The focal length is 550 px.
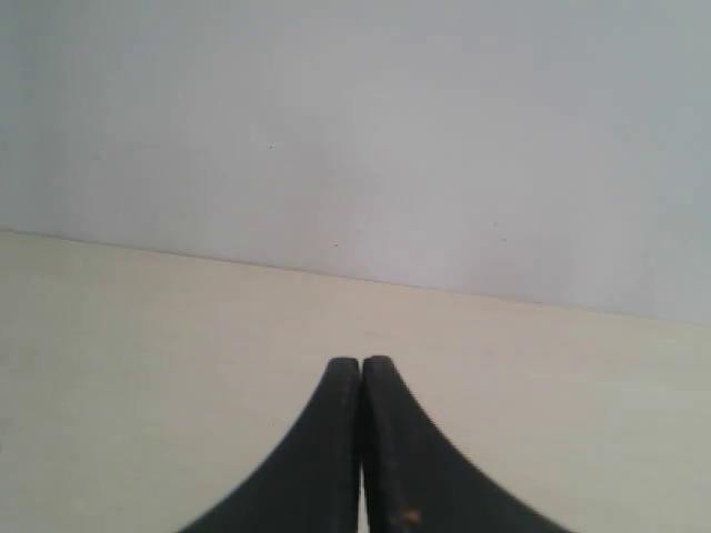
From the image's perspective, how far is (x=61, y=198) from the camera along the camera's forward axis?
75.4 cm

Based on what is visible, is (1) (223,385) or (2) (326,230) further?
(2) (326,230)

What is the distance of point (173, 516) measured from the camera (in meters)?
0.354

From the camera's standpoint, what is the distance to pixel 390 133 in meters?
0.642

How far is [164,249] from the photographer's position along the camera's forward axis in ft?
2.488

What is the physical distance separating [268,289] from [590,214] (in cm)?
39.1

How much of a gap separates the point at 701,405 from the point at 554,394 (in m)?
0.135

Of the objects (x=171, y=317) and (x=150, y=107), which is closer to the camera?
(x=171, y=317)

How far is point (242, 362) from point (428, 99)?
1.146 ft

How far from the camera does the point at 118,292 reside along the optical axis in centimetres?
62.9

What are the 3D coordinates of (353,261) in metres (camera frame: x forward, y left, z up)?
(0.717, 0.000, -0.023)

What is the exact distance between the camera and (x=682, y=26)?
55.1cm

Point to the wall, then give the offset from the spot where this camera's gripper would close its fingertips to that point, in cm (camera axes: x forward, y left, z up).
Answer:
[356, 133], offset (52.9, -0.1, 16.5)

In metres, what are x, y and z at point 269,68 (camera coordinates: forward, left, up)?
(0.636, 0.098, 0.204)

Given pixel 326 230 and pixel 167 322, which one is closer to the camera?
pixel 167 322

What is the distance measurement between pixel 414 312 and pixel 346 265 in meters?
0.127

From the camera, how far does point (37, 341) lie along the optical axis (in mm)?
526

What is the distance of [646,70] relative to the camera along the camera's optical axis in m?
0.572
